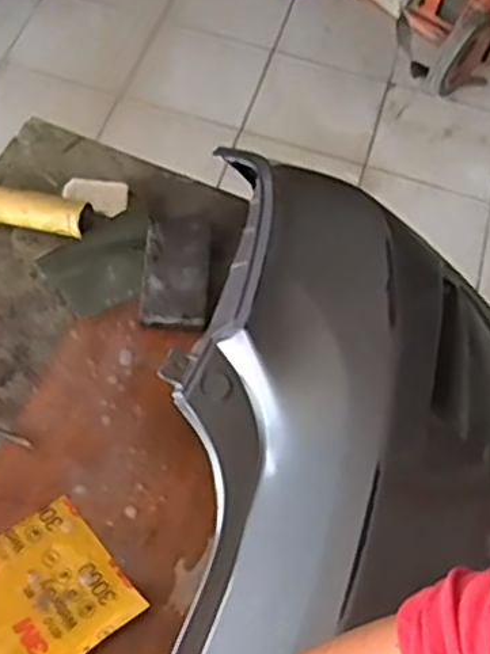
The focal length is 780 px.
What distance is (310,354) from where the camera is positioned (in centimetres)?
72.8

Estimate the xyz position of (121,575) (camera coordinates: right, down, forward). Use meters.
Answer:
(-0.111, 0.224, 0.669)

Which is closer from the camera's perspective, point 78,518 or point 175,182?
point 78,518

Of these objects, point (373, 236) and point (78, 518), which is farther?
point (373, 236)

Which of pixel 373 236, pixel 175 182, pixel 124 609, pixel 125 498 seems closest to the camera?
pixel 124 609

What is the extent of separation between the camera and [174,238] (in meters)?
0.862

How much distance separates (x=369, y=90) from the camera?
200.7cm

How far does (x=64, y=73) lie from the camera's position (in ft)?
6.215

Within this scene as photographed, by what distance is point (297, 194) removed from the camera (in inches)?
33.90

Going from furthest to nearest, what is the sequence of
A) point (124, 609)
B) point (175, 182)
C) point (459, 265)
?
point (459, 265) → point (175, 182) → point (124, 609)

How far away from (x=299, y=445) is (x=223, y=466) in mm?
69

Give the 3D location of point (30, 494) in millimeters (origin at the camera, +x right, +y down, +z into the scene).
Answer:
(-202, 157, 702)

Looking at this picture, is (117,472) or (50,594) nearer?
(50,594)

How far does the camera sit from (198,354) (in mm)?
727

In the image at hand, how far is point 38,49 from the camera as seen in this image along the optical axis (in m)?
1.925

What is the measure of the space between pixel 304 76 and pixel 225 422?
4.710ft

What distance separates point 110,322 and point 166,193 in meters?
0.184

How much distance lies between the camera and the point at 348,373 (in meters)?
0.714

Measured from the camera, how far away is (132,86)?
1904 mm

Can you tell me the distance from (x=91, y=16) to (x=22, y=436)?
60.14 inches

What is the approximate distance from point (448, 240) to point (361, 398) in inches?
45.38

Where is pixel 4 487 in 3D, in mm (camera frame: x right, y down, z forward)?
(-227, 151, 702)

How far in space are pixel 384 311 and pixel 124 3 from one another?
154.5 centimetres
